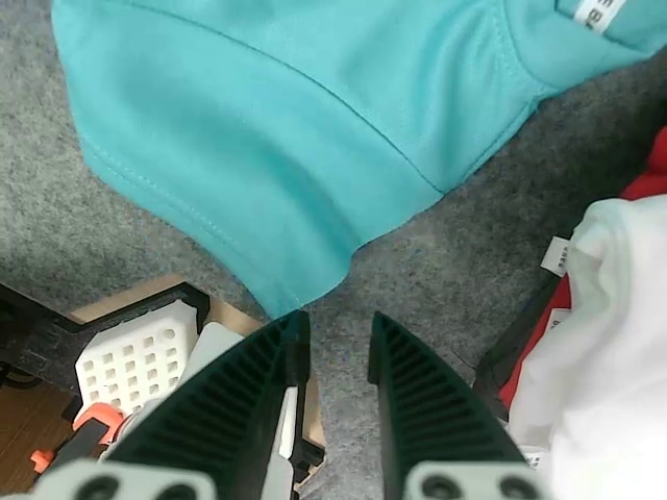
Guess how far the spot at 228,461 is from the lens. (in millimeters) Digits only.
82
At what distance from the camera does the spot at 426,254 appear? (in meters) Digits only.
0.198
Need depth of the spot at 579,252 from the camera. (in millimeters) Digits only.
135
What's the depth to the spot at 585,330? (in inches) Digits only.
5.2
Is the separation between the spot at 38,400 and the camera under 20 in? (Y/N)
Y
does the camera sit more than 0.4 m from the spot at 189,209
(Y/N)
N
